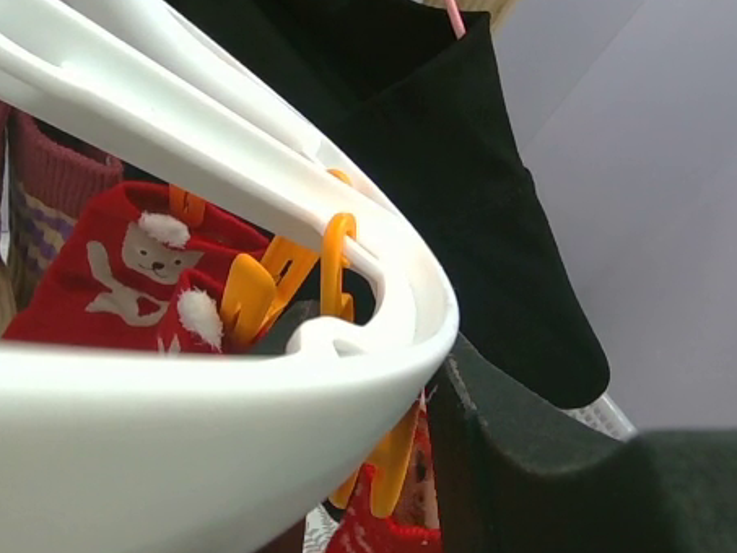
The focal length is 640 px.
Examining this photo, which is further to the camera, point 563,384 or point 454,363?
point 563,384

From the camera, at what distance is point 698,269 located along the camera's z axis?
756 mm

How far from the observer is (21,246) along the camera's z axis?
288 mm

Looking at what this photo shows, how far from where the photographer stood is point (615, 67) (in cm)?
83.3

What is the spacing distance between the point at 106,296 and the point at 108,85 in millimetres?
202

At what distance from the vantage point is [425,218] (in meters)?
0.271

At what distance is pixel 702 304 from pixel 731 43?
30.9 centimetres

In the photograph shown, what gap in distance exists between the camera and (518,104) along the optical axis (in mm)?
861

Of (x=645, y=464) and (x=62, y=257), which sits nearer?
(x=645, y=464)

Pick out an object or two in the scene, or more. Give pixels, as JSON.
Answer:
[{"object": "orange clip", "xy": [394, 457]}]

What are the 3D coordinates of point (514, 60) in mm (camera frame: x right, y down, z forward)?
(186, -274, 794)

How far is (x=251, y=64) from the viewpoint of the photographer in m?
0.277

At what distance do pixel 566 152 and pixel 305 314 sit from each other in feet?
2.738

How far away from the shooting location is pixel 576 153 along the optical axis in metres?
0.880

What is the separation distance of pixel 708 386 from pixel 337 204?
747 millimetres

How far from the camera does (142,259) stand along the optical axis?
0.899 feet

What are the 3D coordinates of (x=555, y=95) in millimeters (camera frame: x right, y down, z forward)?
(262, -254, 879)

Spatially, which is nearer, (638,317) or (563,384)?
(563,384)
